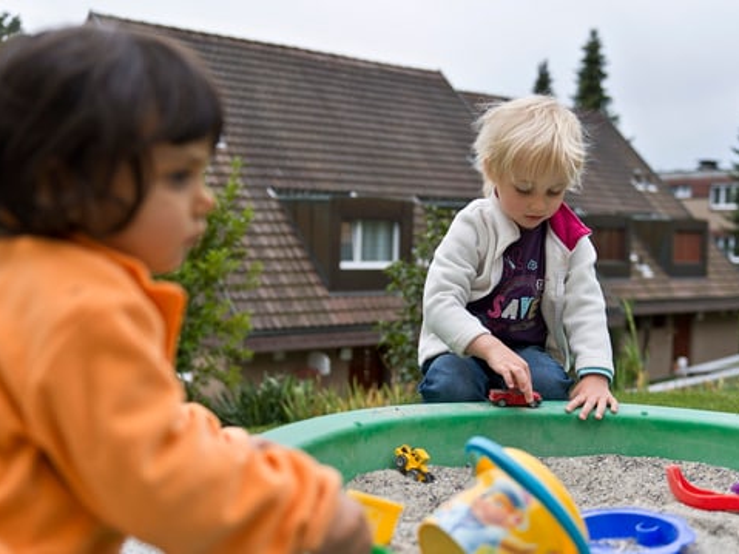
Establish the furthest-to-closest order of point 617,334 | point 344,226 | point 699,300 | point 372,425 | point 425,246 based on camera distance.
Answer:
point 699,300 → point 617,334 → point 344,226 → point 425,246 → point 372,425

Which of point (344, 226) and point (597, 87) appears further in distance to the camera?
point (597, 87)

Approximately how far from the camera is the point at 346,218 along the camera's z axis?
1208 centimetres

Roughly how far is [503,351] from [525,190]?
42 centimetres

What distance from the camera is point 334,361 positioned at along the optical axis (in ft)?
39.9

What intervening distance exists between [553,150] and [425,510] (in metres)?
0.90

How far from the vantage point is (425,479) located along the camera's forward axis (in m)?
2.33

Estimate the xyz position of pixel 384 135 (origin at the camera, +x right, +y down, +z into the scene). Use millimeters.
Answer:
(233, -2148, 14764)

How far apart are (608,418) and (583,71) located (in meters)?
30.0

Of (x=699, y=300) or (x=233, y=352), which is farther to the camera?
(x=699, y=300)

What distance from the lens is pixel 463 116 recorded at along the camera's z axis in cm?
1643

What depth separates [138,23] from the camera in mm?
12795

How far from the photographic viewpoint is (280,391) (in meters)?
6.88

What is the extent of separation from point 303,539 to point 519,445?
153cm

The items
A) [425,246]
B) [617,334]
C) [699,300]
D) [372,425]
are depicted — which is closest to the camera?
[372,425]

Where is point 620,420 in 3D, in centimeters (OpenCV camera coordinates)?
(66, 38, 257)

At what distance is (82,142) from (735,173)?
32.2 m

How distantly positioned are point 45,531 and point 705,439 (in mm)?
1976

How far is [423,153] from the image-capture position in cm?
1484

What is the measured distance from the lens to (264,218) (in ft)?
39.6

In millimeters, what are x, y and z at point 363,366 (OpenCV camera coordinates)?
(-80, 1144, 12469)

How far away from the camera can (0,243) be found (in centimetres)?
102

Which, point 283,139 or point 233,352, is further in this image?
point 283,139
